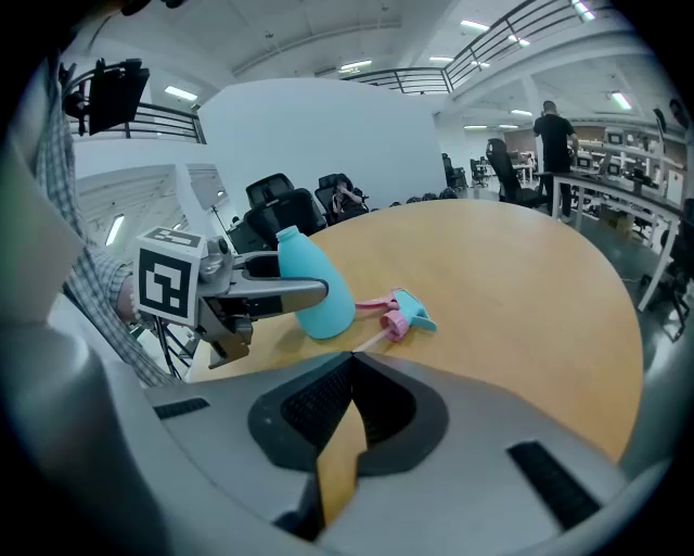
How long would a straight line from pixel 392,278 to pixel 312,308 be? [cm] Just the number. 17.3
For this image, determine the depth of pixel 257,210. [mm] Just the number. 987
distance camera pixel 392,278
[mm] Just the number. 308
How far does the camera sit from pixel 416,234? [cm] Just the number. 45.4
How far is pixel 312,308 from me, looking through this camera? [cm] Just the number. 19.1
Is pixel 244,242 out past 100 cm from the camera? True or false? true
